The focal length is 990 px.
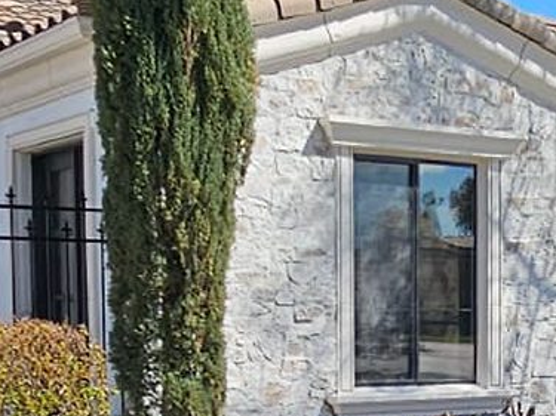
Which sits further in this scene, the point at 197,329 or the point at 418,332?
the point at 418,332

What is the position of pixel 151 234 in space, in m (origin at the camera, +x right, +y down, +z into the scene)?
(-0.88, 0.18, 6.90)

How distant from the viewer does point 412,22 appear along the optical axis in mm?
8394

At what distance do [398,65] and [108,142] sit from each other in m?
2.74

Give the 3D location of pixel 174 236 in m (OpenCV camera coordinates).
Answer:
(-0.73, 0.19, 6.91)

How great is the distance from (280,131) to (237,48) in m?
0.98

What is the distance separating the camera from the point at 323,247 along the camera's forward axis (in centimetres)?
811

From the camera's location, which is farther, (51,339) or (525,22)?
(525,22)

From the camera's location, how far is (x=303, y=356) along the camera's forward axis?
807 cm

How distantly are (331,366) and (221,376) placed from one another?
129 centimetres

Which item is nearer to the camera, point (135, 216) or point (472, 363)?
point (135, 216)

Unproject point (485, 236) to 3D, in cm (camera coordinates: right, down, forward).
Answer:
(183, 23, 893)

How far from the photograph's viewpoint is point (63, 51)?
773 cm

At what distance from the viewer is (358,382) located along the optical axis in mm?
8452

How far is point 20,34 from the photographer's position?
8.25 m

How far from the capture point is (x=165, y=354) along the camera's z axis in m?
7.03

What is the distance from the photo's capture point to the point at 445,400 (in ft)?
28.6

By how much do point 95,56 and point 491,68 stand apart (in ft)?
12.4

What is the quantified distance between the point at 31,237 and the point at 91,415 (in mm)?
1714

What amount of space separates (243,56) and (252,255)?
5.22ft

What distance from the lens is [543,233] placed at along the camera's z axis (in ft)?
30.2
